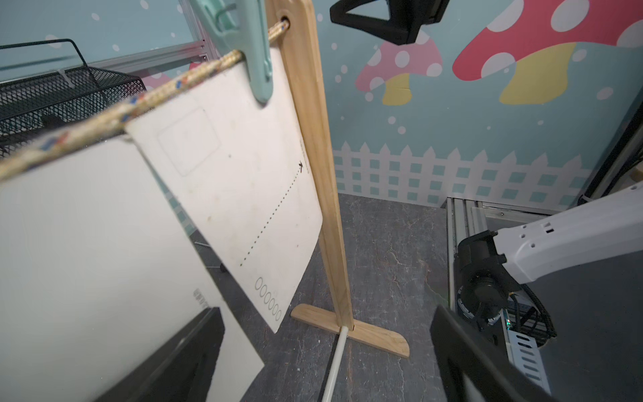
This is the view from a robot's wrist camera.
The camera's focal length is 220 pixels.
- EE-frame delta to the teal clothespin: 31 mm left, 100 mm up, 45 mm forward
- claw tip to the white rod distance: 336 mm
